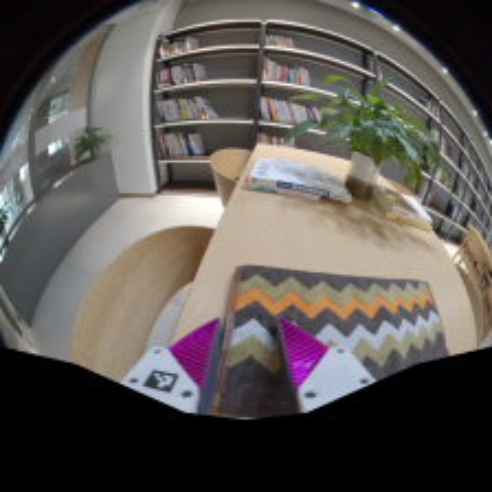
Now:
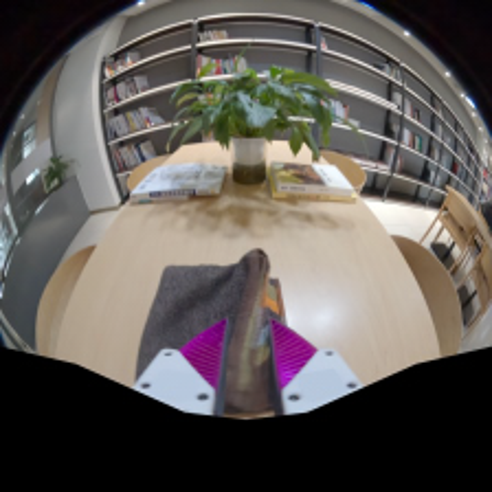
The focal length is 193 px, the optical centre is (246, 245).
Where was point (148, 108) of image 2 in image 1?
[203, 99]
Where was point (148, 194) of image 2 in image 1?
[275, 182]
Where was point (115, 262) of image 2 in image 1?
[269, 253]
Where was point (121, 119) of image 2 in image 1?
[173, 104]
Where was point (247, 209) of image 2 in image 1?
[376, 223]
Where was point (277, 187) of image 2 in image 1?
[392, 209]
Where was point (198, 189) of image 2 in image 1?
[333, 193]
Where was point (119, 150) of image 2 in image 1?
[164, 136]
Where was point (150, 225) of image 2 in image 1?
[293, 217]
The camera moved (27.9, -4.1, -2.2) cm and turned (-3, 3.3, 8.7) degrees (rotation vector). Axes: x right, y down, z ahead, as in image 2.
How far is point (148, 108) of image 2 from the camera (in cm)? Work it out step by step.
In image 1: (203, 99)
Lens distortion: too large to triangulate
Estimated depth ~ 135.3 cm
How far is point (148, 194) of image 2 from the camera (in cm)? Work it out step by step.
In image 1: (275, 182)
Lens distortion: too large to triangulate
Estimated depth ~ 45.1 cm
